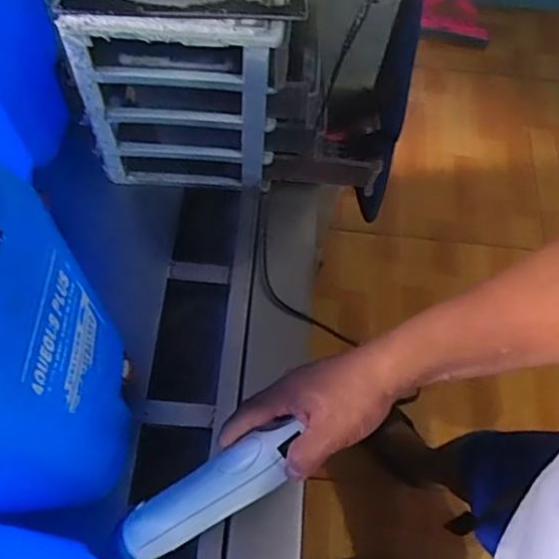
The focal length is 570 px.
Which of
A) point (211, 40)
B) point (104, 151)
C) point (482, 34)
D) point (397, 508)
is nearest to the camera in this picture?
point (211, 40)

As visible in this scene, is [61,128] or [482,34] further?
[482,34]

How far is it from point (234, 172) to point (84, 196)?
19.8 cm

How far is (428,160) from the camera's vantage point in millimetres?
1640

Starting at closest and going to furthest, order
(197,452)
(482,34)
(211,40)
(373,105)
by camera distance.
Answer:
(211,40), (197,452), (373,105), (482,34)

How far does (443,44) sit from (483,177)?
1.620 ft

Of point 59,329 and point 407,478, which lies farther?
point 407,478

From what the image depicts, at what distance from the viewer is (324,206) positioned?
1.461 meters

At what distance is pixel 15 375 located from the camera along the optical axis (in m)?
0.313

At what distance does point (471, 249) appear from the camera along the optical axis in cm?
152.7

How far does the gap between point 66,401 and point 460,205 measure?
1405 millimetres

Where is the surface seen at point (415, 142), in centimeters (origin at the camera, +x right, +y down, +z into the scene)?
(40.5, -40.8, 166.4)

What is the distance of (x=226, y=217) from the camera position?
92.1cm

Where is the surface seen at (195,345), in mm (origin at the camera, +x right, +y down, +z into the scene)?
(-109, 85, 740)

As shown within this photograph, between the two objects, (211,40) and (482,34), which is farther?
(482,34)

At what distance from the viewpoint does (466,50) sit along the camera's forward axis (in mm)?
1810

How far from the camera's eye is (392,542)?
1.185 meters

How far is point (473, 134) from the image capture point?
169.5cm

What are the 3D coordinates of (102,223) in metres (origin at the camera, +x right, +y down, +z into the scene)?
(-0.227, -0.072, 0.726)

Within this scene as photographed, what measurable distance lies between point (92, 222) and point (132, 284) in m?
0.100

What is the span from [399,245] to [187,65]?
101.7 cm

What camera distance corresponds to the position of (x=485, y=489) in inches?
30.46

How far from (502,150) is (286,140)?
48.37 inches
